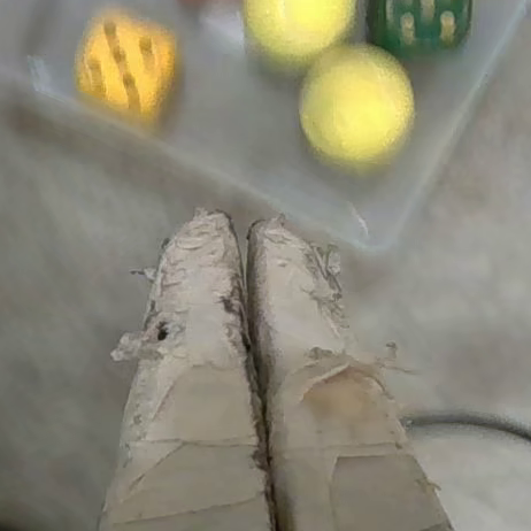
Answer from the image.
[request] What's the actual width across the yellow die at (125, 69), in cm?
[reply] 5.7
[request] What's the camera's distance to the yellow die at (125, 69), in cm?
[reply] 42.2
